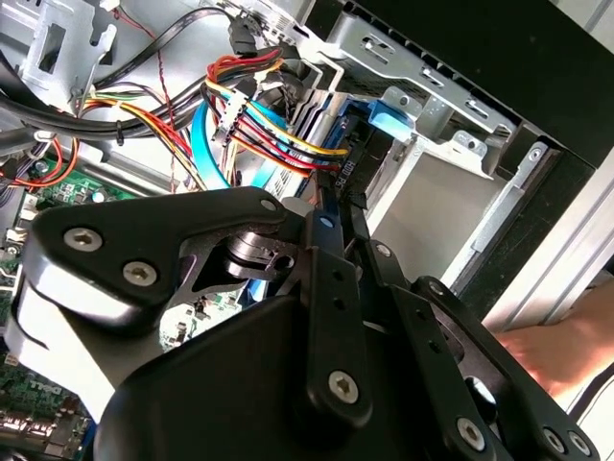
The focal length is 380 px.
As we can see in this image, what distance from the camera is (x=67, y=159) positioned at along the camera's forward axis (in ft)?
0.915

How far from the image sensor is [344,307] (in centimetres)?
8.5

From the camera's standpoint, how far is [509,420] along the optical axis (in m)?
0.087

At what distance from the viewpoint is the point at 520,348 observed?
0.390 metres

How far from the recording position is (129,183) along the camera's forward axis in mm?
294

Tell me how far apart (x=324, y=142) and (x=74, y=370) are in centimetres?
13.3

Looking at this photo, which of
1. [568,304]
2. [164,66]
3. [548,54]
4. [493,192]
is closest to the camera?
[548,54]

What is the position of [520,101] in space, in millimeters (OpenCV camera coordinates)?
(79, -47, 138)

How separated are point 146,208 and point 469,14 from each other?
0.393 ft

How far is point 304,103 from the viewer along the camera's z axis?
9.74 inches

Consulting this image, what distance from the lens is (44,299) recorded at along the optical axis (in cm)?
6.7

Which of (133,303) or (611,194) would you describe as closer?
(133,303)

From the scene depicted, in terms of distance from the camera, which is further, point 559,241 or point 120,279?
point 559,241

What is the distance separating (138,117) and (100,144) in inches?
3.14

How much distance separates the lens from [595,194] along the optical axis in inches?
14.25

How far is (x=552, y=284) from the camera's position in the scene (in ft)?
1.295

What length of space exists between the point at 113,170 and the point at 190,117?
9.5 cm

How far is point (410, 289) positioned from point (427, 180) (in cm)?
15.6

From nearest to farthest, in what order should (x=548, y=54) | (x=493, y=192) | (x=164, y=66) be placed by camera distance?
(x=548, y=54)
(x=493, y=192)
(x=164, y=66)

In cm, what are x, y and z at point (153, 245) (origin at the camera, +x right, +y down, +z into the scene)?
(-3.1, 0.3, 7.6)

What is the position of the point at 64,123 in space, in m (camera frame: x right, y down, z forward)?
(-0.132, -0.057, 0.205)

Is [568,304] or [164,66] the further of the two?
[568,304]

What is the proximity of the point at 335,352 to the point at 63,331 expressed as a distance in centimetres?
4.9
